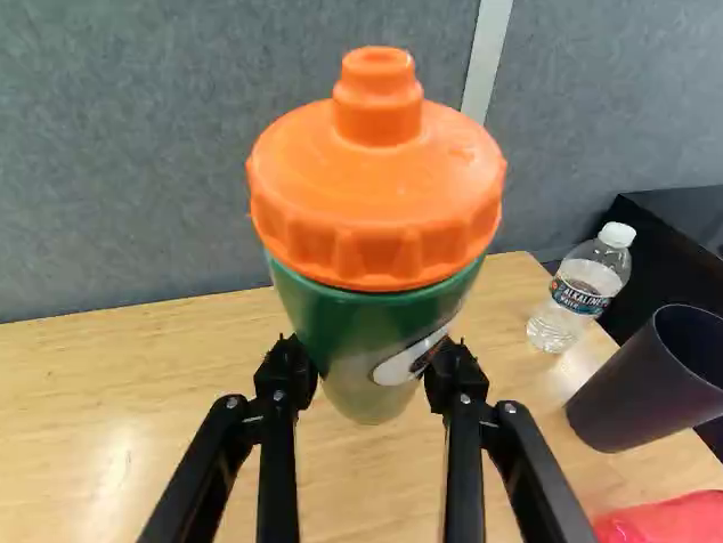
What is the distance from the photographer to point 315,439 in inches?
12.24

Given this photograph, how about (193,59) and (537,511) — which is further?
(193,59)

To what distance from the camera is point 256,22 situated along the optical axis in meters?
0.30

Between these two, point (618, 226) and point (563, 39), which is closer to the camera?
point (618, 226)

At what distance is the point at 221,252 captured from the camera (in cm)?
46.8

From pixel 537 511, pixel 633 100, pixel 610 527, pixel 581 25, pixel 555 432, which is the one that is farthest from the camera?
pixel 633 100

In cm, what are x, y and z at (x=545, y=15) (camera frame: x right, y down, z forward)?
(22.4, -31.2, 32.8)

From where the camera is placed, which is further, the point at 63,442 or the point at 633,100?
the point at 633,100

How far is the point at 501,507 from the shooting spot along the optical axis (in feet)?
0.85

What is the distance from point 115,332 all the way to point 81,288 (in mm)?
108

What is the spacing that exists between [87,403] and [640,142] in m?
0.95

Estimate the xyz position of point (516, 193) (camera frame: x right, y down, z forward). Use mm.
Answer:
(283, -142, 496)

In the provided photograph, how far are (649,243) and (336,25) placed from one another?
0.60 meters

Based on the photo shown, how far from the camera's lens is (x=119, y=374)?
0.38m

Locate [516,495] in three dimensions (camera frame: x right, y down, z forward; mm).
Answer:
(59, 86, 97)

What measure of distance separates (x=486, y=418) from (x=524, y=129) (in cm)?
46.0

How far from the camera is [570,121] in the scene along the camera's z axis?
42.4 cm

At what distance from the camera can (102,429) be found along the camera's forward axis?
32.6 cm

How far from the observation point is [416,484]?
0.28 m

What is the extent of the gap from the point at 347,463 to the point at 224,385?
7.58 inches

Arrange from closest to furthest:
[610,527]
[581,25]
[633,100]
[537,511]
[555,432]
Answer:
1. [537,511]
2. [610,527]
3. [555,432]
4. [581,25]
5. [633,100]

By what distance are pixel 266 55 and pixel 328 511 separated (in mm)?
489

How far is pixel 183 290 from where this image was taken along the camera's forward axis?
1.642 ft
